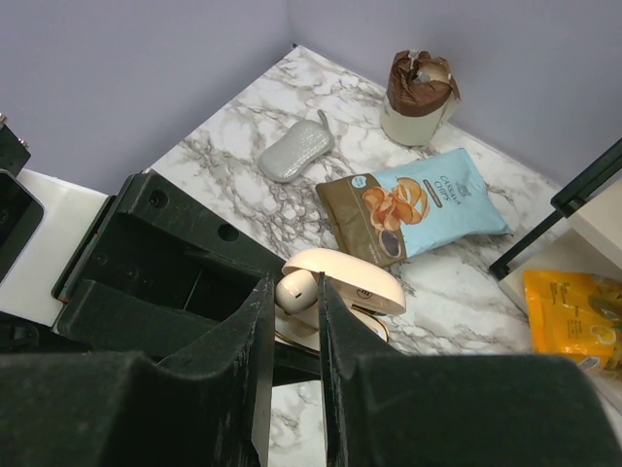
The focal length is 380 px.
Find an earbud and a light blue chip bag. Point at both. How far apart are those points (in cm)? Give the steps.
Earbud: pixel (296, 289), depth ≈ 14.1 cm
Light blue chip bag: pixel (390, 214), depth ≈ 62.7 cm
Offset across the image ≈ 14.2 cm
Depth offset = 62.7 − 14.1 = 48.6 cm
Total distance = √(offset across the image² + depth offset²) = √(14.2² + 48.6²) = 50.6 cm
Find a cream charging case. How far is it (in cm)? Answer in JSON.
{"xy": [372, 294], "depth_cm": 15.1}
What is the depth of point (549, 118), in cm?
60.9
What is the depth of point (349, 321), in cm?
9.8
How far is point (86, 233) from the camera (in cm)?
15.8
